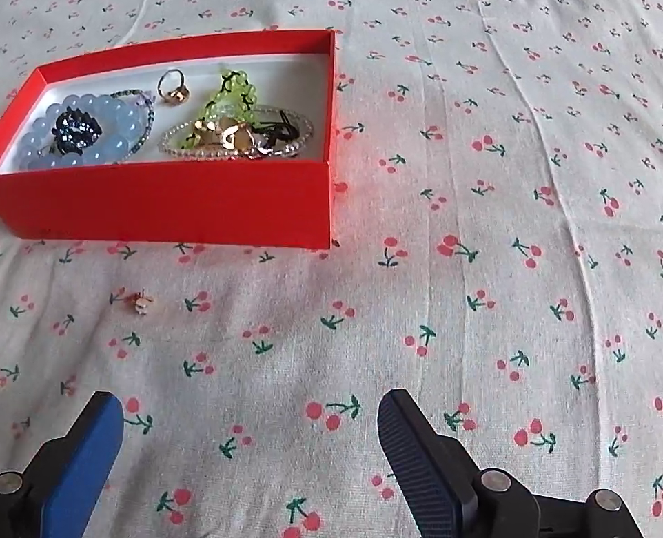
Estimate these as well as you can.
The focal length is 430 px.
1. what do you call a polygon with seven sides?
A heptagon
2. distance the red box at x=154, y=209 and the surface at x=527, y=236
roughly 170 millimetres
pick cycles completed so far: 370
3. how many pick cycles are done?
370 pick cycles have been completed so far.
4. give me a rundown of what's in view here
An open box with a white interior holds beaded bracelets, a ring and other small jewelry, and it sits on a pale cloth with a cherry print. A tiny gold-coloured item lies on the cloth in front of the box. Two dark gripper fingers reach in from the bottom edge.
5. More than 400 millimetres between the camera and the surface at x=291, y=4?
No.
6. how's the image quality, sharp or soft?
A bit soft and grainy, but readable
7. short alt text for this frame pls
Open jewelry box on cherry-print cloth
